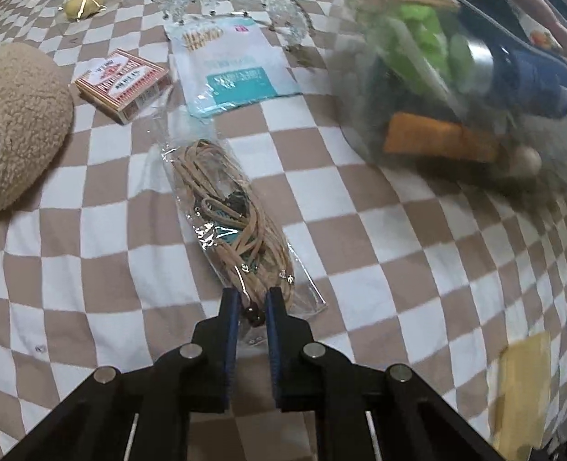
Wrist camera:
Of the surface at x=258, y=230 and the surface at x=363, y=289, the one farther from the camera is the surface at x=363, y=289.
For the surface at x=208, y=357 versus the surface at x=112, y=176, closer to the camera is the surface at x=208, y=357.
Checking the surface at x=351, y=188 against the surface at x=297, y=358, the one with less depth is the surface at x=297, y=358.
The camera sees the surface at x=158, y=96 at a depth of 7.3 inches.
From the surface at x=208, y=357 to the surface at x=112, y=176 it is 6.0 inches.
Taking depth into account, the surface at x=258, y=230 and the surface at x=158, y=96 are 5.7 inches apart.
